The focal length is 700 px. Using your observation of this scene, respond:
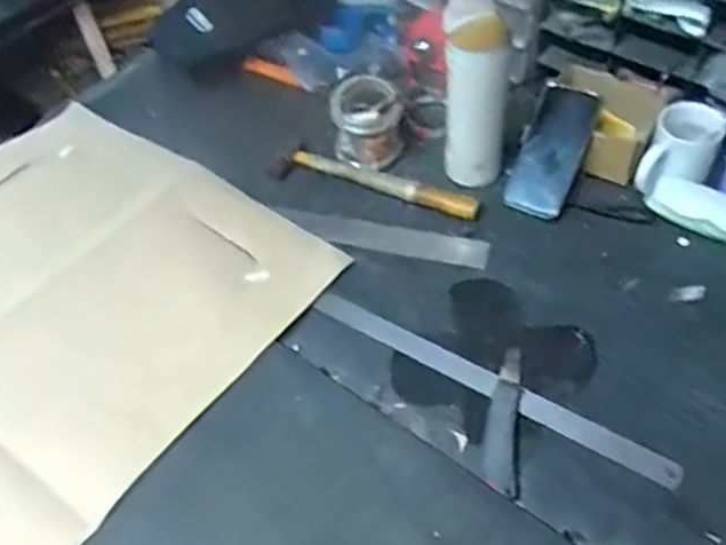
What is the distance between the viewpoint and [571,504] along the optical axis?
690 mm

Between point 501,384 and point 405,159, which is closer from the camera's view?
point 501,384

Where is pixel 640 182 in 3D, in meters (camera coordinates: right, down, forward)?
(0.359, -0.116, 0.900)

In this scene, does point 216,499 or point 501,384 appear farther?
point 501,384

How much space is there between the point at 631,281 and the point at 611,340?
0.091 metres

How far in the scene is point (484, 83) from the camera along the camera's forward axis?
86.4 cm

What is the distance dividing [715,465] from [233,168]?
0.756 metres

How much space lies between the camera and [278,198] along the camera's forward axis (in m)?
0.989

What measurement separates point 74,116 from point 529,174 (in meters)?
0.699

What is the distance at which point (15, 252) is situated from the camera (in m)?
0.961

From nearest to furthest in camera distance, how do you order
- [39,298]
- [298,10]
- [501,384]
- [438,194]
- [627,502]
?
[627,502] → [501,384] → [39,298] → [438,194] → [298,10]

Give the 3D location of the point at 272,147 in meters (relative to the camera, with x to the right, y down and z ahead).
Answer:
(-0.138, -0.191, 1.067)

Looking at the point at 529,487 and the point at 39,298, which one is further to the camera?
the point at 39,298

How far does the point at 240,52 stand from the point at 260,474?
714 millimetres

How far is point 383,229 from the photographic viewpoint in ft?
3.076

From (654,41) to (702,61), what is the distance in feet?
0.232

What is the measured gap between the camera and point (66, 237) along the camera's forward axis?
37.83 inches

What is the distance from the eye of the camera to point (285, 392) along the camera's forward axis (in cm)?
77.7

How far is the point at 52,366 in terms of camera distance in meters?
0.783

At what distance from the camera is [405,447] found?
2.418ft

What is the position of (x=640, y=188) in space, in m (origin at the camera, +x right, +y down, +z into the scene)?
(0.361, -0.109, 0.904)

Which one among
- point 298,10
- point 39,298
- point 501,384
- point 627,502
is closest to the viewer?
point 627,502

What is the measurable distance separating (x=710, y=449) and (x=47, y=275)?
2.680 ft
